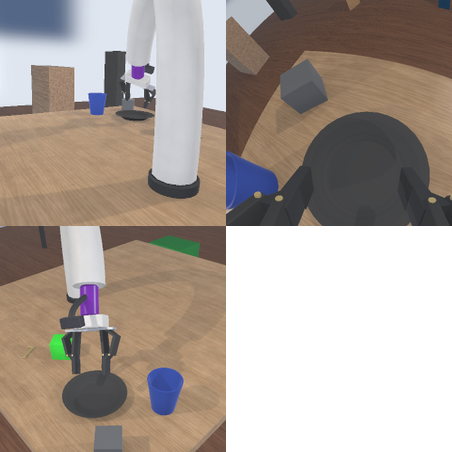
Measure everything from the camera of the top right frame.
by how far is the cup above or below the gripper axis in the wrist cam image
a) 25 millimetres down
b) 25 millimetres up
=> a)
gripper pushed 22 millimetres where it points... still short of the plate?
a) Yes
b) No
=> a)
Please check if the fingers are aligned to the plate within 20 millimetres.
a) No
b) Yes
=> a)
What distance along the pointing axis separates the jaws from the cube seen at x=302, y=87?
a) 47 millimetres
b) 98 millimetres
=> b)
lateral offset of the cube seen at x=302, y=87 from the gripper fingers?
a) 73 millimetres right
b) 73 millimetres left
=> b)
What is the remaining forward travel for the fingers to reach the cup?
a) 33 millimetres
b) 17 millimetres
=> b)
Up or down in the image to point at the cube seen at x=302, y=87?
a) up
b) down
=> a)
